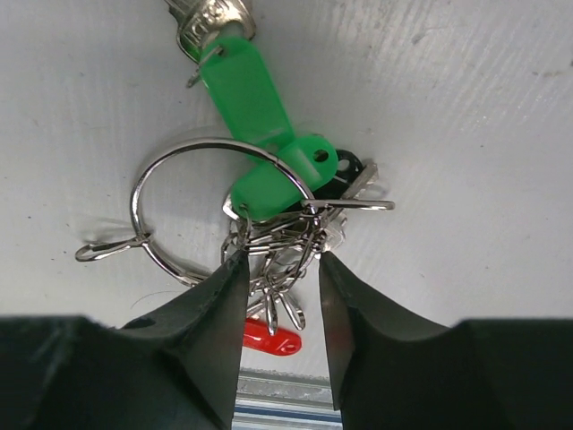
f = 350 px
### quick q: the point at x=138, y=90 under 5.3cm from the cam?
no

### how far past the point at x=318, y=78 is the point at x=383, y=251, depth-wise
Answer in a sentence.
The front-to-back separation from the point at x=318, y=78 back to the point at x=383, y=251 is 4.8cm.

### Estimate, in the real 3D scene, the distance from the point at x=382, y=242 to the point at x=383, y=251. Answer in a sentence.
The vector from the point at x=382, y=242 to the point at x=383, y=251 has a length of 0.6cm.

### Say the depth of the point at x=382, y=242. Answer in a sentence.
The camera is separated from the point at x=382, y=242 by 16.9cm.

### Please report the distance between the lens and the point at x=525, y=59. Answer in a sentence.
From the lens, the point at x=525, y=59 is about 12.1cm away.

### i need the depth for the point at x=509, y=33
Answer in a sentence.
Seen from the camera, the point at x=509, y=33 lies at a depth of 11.6cm.

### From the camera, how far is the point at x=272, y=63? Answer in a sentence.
From where the picture was taken, the point at x=272, y=63 is about 12.1cm away.

